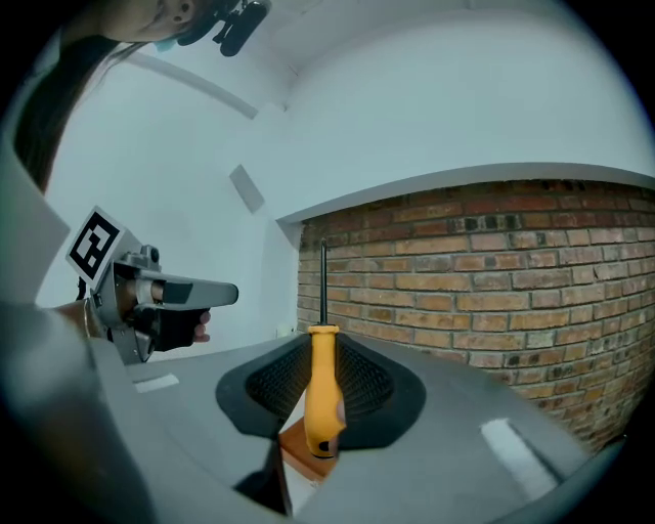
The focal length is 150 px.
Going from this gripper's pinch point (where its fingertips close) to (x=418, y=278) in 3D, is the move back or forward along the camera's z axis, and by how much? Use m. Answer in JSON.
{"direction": "forward", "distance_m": 0.342}

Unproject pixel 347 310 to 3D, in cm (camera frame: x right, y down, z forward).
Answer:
(8.5, 20.6, 58.8)

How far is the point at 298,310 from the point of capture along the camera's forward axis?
0.75 meters

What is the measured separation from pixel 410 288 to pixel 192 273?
33.49 inches

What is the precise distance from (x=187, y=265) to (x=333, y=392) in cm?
73.8

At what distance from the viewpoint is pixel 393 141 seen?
390mm

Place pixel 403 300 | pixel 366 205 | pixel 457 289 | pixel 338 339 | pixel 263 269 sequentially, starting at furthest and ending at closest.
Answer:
pixel 263 269 > pixel 366 205 > pixel 403 300 > pixel 457 289 > pixel 338 339

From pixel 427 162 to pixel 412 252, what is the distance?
27.7 centimetres

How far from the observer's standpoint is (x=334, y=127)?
54.7 cm

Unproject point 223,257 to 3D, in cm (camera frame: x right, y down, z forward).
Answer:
(-48.1, -0.6, 64.6)

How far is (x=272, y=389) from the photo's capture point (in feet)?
0.20

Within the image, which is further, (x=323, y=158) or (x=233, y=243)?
(x=233, y=243)

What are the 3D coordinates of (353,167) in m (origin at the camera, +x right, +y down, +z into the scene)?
(0.093, -0.308, 0.469)

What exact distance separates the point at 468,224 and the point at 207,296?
0.62 meters

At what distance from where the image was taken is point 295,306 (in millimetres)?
761

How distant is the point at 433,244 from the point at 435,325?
0.842 ft

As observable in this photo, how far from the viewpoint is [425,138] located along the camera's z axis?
0.33 meters

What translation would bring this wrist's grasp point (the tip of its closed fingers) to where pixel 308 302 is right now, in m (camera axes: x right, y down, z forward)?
(-0.077, 0.156, 0.609)

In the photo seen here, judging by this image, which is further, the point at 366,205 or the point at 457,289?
the point at 366,205

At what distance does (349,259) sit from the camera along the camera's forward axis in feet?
2.01

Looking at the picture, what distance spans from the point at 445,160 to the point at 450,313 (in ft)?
1.42

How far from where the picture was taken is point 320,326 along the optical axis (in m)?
0.11

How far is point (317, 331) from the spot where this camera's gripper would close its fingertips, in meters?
0.002

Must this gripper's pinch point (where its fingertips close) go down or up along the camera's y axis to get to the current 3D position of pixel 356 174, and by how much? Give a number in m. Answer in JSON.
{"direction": "up", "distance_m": 0.328}

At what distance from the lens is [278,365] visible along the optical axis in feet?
0.23

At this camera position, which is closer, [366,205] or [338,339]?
[338,339]

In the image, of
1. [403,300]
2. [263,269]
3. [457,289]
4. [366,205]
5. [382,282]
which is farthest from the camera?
[263,269]
